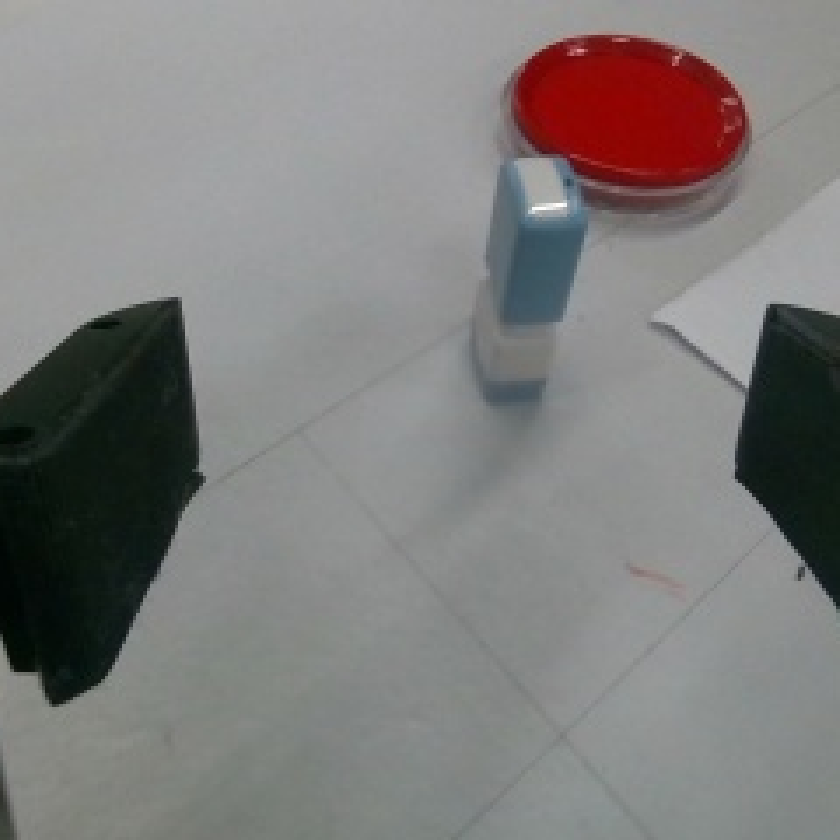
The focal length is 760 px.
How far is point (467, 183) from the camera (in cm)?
24.1
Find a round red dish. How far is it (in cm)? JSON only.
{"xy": [628, 106], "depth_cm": 24.6}
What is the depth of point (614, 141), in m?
0.235
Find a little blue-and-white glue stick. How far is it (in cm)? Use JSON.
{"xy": [540, 218], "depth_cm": 14.9}
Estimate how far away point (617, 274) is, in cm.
22.1
